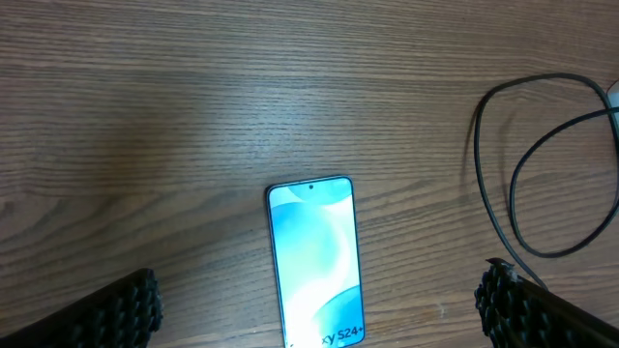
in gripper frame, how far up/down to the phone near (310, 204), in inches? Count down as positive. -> 2.6
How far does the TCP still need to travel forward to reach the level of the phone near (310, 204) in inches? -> 6.1
